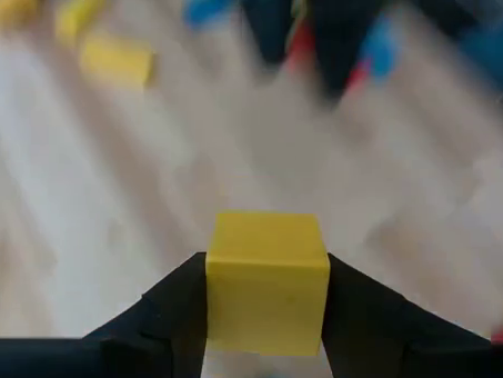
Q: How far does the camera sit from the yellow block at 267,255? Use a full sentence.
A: The distance from the camera to the yellow block at 267,255 is 8.5 cm.
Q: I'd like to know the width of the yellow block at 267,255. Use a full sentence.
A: The yellow block at 267,255 is approximately 2.9 cm in width.
